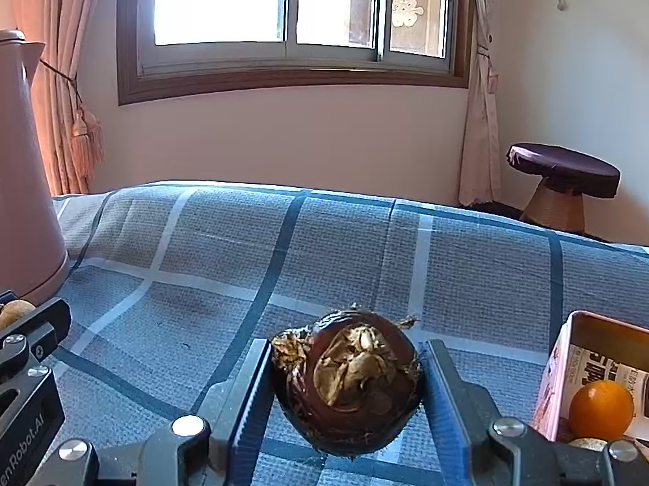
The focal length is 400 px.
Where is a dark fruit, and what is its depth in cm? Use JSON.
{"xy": [345, 375], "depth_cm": 10.0}
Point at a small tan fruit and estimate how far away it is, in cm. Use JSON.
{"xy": [13, 310], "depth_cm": 12.4}
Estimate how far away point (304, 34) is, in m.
1.360
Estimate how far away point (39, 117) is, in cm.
67.9
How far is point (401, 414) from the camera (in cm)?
10.1
